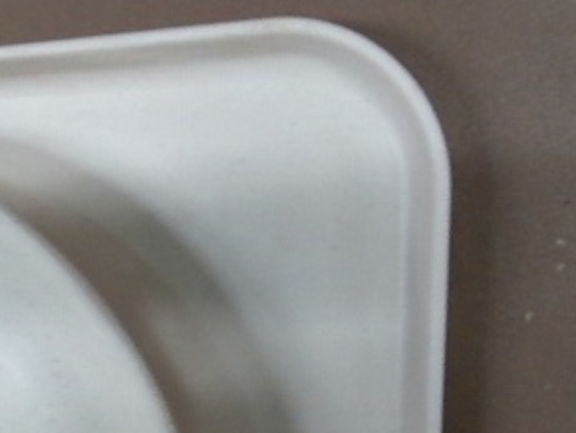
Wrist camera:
For this image, determine the depth of the point at 207,6. Use centimeters. Round it. -> 17
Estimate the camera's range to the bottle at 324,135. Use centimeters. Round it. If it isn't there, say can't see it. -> can't see it
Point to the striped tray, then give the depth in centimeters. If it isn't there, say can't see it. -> can't see it
Give a pixel on the tray, and its distance along the optical axis in centimeters. If it isn't there, say can't see it. -> 354,241, 16 cm
Depth to the point at 287,66, please. Use centimeters. Round it. -> 17
